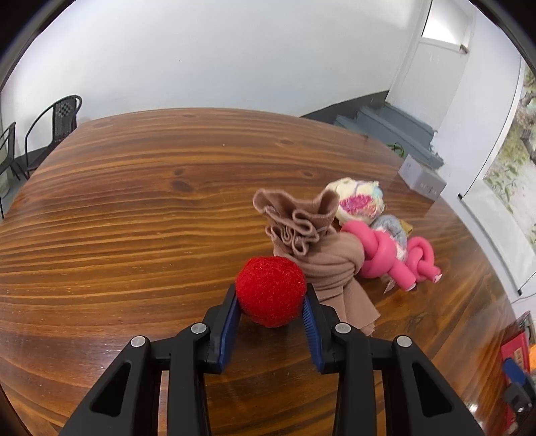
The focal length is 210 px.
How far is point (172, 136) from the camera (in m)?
0.286
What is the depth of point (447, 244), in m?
0.273
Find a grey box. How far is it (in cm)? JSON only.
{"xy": [421, 179], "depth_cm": 35.7}
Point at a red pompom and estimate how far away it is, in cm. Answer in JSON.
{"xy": [270, 285], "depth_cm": 10.2}
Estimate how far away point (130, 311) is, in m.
0.111
